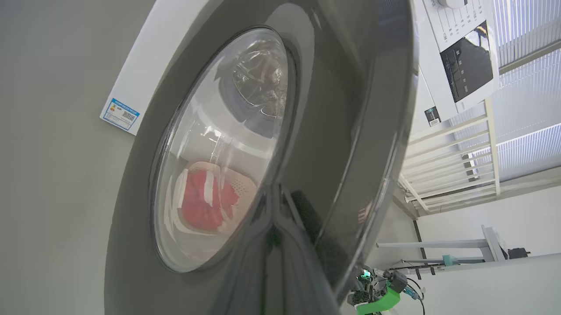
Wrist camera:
Query: Checking: how far is the spot at (71,293) from my camera right now?
Result: About 41.5 centimeters.
Query: Please estimate how far the spot at (89,118) lies from the spot at (71,293).
Result: The distance is about 39.9 centimeters.
Query: How do the spot at (427,76) and the spot at (93,33) compare, which is closer to the camera?
Result: The spot at (427,76), it seems.
